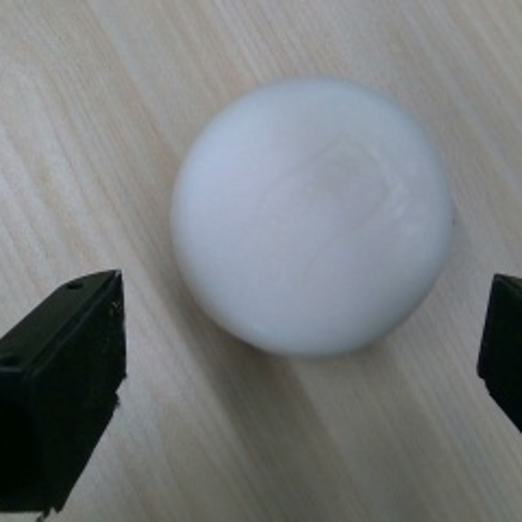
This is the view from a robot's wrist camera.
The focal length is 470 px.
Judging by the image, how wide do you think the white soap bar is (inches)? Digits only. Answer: 2.5
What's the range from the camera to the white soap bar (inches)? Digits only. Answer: 4.1
